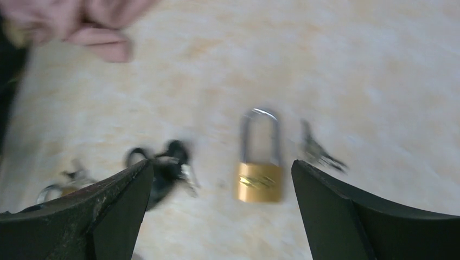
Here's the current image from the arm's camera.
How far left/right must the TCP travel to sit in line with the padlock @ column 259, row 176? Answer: right by 4.0 cm
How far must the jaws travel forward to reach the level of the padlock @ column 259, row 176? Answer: 6.3 cm
